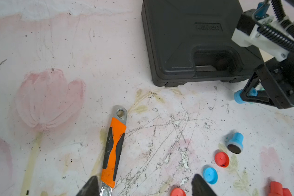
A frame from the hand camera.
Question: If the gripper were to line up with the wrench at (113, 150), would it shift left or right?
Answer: Left

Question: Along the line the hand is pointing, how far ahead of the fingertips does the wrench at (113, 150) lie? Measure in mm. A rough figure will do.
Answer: 127 mm

